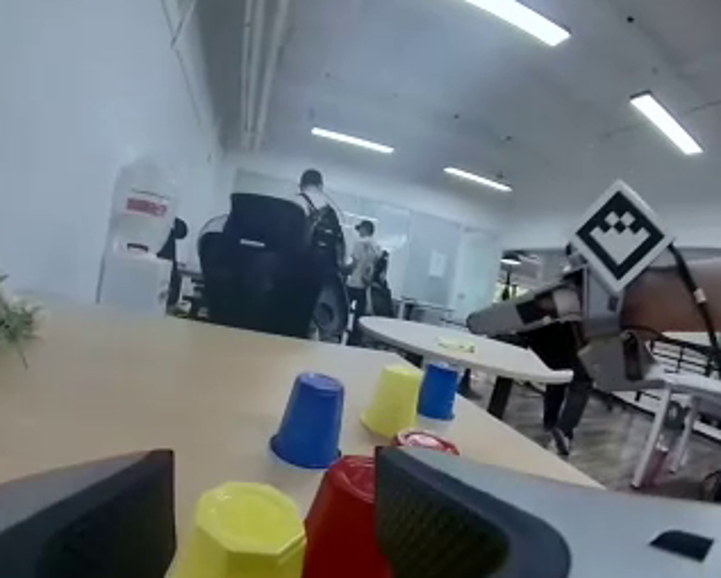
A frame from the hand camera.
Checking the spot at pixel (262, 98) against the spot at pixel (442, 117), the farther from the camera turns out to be the spot at pixel (442, 117).
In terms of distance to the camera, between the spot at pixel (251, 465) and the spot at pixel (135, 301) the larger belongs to the spot at pixel (135, 301).
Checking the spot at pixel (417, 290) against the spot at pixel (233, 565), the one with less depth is the spot at pixel (233, 565).
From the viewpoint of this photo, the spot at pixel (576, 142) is 507 centimetres away.
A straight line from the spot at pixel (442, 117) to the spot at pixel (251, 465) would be 595 centimetres long.
